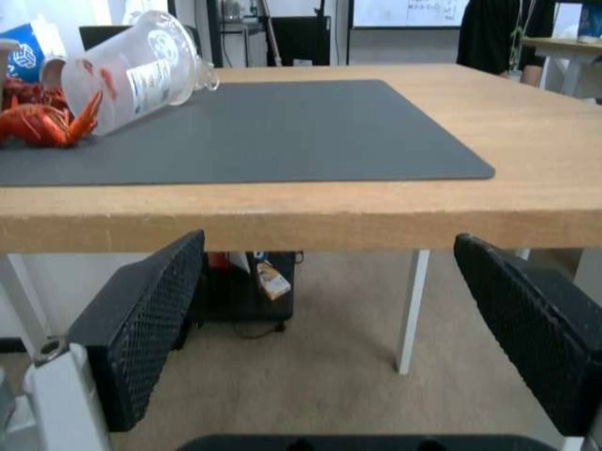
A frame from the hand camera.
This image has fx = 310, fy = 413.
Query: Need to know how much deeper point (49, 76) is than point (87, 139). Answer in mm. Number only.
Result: 64
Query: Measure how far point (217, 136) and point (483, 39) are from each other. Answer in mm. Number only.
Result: 1660
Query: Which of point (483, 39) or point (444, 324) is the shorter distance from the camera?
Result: point (444, 324)
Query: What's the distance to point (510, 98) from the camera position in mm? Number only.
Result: 429
